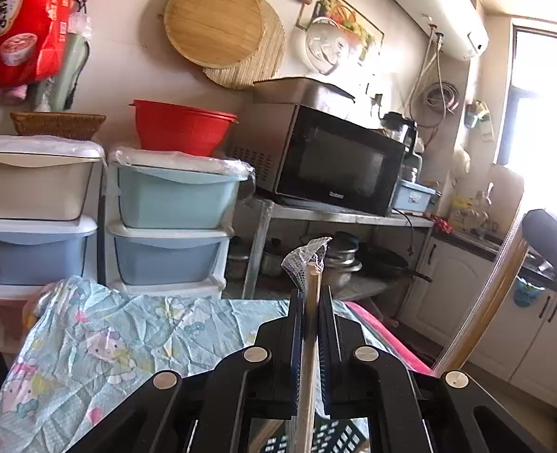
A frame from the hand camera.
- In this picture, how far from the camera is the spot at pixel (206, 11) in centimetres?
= 75.1
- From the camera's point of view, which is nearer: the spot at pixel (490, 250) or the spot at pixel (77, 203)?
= spot at pixel (77, 203)
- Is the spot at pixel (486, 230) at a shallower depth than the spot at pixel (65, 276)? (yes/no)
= no
